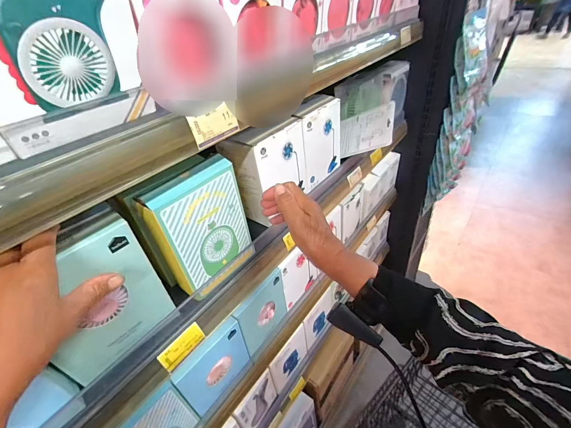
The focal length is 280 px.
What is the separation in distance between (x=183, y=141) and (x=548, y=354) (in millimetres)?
441

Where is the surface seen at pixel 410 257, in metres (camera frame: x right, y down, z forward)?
(0.572, 0.200, 1.299)

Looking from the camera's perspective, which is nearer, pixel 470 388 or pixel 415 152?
pixel 470 388

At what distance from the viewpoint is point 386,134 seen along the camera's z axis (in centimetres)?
64.1

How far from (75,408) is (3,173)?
27.5 centimetres

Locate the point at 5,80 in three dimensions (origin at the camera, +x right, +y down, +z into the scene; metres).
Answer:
(-0.199, -0.095, 0.201)

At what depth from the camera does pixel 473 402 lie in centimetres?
30.1

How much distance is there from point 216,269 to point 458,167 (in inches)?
36.73

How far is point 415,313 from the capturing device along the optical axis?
0.34 meters

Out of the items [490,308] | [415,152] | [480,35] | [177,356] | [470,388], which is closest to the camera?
[470,388]

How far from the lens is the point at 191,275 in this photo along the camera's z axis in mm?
409

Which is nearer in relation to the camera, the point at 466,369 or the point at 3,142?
the point at 3,142

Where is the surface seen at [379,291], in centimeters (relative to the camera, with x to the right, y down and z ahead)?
(11.4, 9.4, 34.4)

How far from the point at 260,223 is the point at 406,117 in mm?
693

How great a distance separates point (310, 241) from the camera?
0.37 meters

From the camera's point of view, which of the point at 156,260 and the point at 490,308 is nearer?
the point at 156,260

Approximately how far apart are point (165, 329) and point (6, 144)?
0.938ft

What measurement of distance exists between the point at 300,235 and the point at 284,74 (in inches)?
9.70

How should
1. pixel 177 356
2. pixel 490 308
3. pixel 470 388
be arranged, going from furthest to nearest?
pixel 490 308 → pixel 177 356 → pixel 470 388

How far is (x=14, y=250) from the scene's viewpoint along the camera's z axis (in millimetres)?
245

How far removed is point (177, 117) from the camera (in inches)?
12.05

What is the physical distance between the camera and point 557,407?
23.0 cm

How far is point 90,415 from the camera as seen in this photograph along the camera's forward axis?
33.7 centimetres
